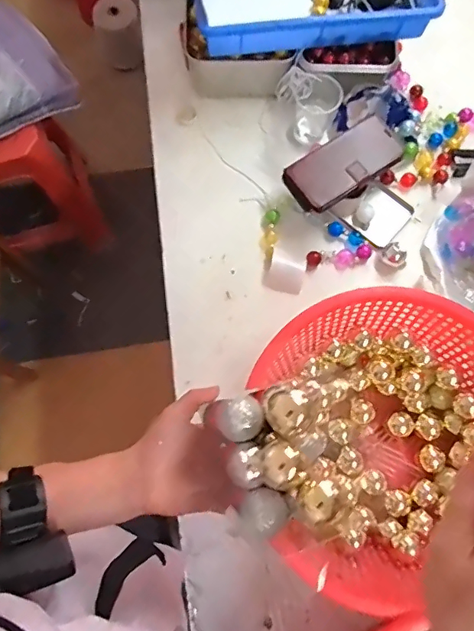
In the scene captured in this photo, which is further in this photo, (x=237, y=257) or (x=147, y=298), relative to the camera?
(x=147, y=298)

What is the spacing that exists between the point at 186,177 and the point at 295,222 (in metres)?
0.20

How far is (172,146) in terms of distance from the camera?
2.631ft

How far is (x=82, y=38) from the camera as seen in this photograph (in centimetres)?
170.2

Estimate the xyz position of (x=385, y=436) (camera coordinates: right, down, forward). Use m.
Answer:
(0.210, 0.171, 0.674)

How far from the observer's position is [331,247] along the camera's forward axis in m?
0.76

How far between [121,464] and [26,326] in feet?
3.84

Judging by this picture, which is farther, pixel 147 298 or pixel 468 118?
pixel 147 298

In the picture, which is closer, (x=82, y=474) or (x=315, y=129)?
(x=82, y=474)

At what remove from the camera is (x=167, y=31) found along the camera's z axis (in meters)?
0.85

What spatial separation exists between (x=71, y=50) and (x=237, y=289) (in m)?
1.45

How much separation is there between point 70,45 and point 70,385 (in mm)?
1218

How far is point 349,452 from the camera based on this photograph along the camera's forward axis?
2.116ft

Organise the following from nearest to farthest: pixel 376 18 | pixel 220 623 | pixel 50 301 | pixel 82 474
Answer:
pixel 82 474 < pixel 220 623 < pixel 376 18 < pixel 50 301

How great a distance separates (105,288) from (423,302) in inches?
44.21

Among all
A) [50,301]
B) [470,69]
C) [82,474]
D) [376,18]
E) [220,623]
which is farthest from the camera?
[50,301]

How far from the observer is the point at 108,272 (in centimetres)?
153.0

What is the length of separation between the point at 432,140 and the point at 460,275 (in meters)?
0.24

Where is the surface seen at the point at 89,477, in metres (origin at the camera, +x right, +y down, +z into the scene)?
(-0.134, 0.147, 0.433)

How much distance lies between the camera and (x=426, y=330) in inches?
25.46

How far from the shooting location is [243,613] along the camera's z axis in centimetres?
62.5

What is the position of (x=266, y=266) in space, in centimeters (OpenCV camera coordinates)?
(4.6, -7.7, 75.0)

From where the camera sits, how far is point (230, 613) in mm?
624
